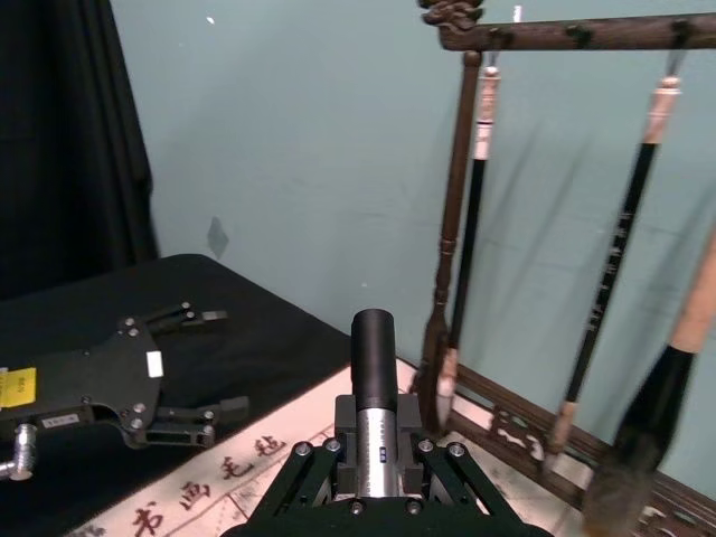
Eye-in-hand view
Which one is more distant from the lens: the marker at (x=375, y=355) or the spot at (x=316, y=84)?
the spot at (x=316, y=84)

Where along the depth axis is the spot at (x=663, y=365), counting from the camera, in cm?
21.9 cm

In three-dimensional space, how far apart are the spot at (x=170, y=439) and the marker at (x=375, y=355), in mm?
178 mm

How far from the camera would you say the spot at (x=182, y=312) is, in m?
0.332 m

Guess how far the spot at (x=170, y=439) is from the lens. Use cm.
27.0 cm

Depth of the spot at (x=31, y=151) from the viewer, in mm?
767 mm

